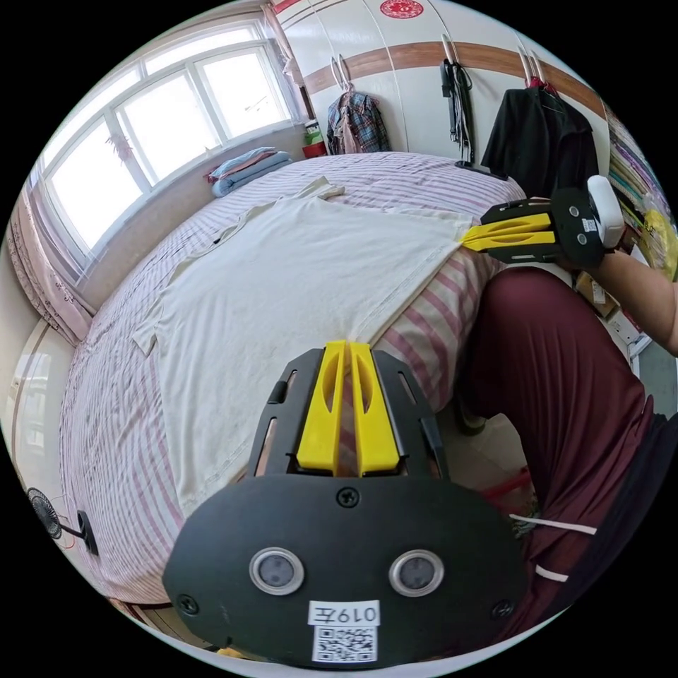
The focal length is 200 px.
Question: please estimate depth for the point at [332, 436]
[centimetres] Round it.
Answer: 7cm

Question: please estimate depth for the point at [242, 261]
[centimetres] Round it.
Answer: 34cm

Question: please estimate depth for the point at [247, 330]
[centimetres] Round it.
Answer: 23cm

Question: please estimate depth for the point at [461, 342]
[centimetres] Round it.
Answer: 23cm

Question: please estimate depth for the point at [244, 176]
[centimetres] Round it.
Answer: 98cm

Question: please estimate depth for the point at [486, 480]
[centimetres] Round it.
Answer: 46cm

